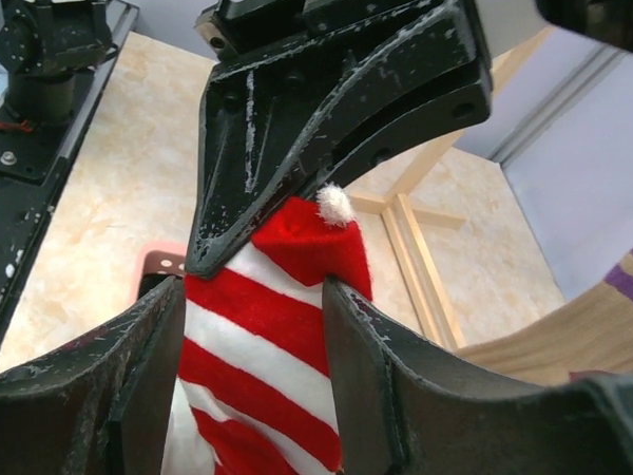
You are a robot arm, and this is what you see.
Quick sanity check: is the red-and-white sock closer than 10 cm to the end effector tips? True or false? True
